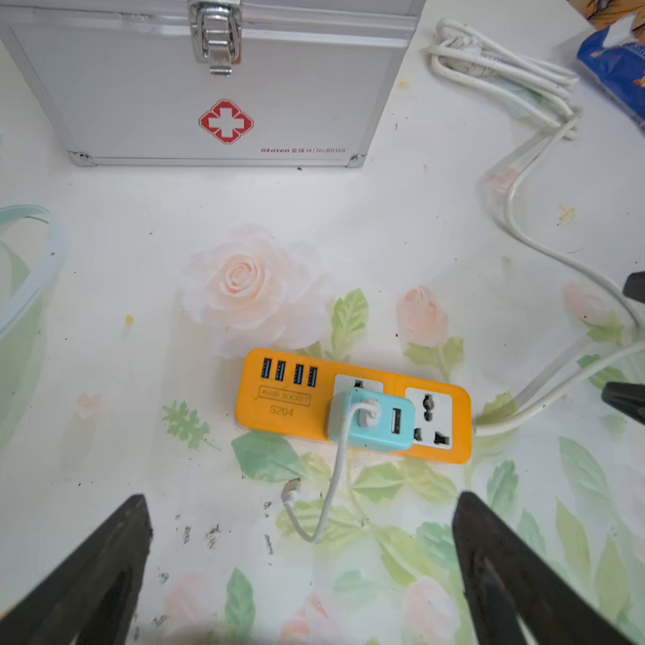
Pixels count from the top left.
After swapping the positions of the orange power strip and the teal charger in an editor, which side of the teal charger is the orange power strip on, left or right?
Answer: Right
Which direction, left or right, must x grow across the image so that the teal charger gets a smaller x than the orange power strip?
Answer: Left
